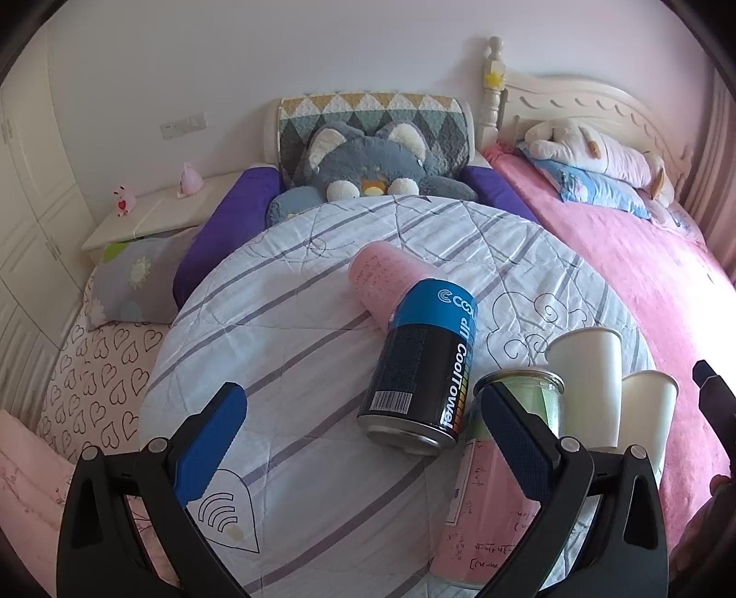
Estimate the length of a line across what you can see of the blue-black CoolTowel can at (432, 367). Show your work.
True size ~ 6.0 cm
Opposite edges: (381, 350), (468, 380)
Apparent size = sqrt((468 - 381)**2 + (380 - 350)**2) = 92 px
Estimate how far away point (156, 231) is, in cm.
88.2
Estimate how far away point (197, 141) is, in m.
0.976
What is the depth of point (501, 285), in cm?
28.3
